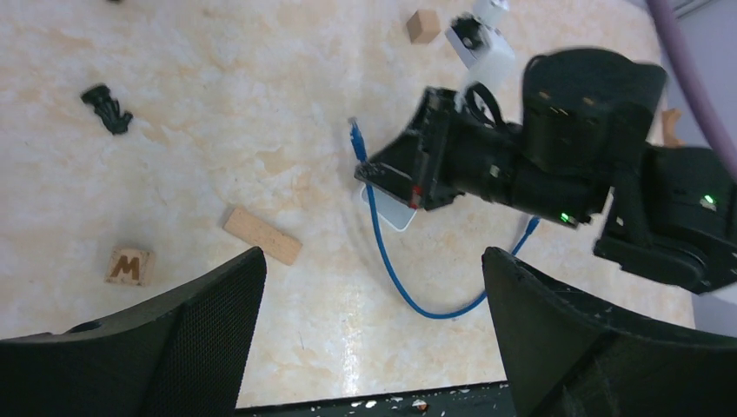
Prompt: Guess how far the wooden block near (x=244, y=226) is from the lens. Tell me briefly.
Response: Somewhere near 14.2 in.

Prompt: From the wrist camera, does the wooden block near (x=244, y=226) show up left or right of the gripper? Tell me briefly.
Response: Going by the photo, left.

